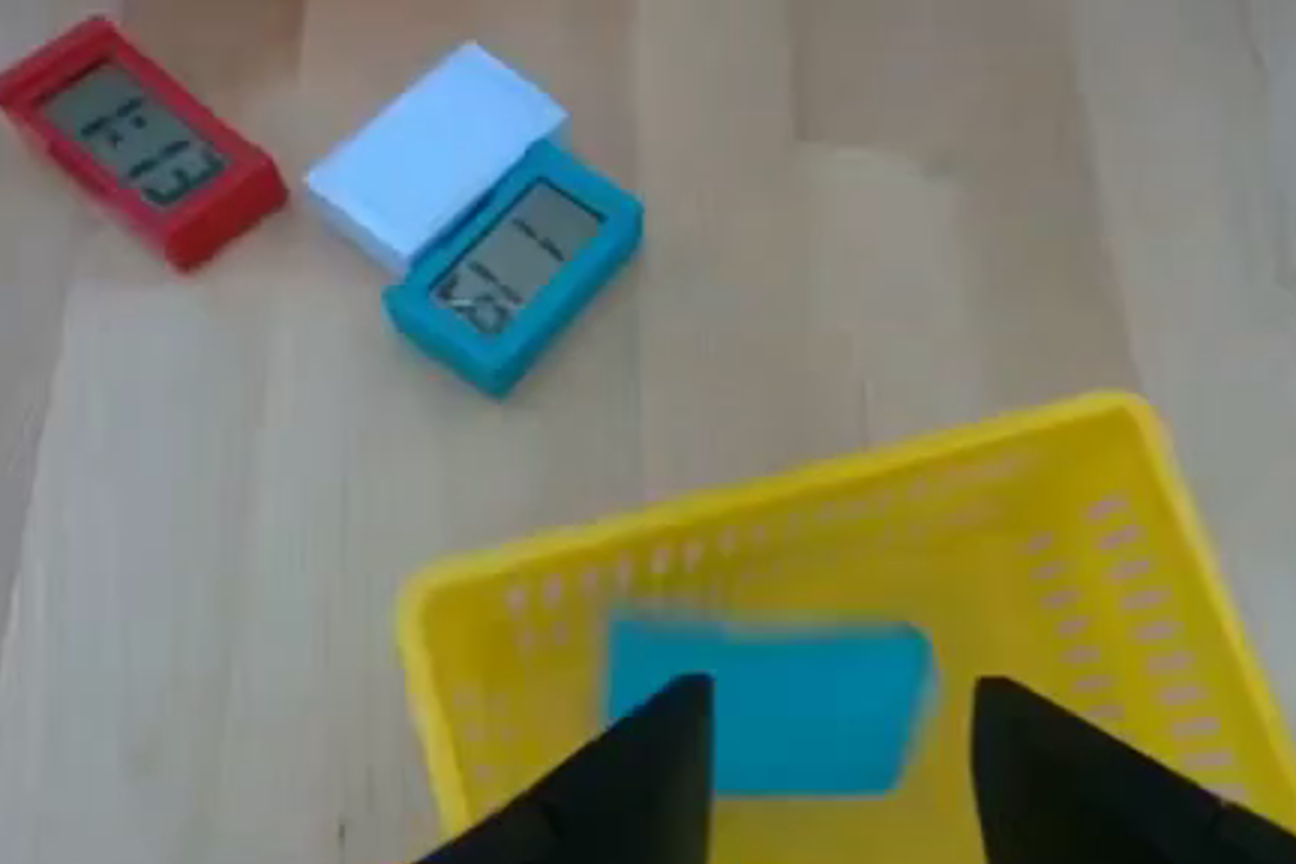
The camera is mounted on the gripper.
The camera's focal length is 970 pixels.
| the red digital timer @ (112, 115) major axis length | 2.6 in |
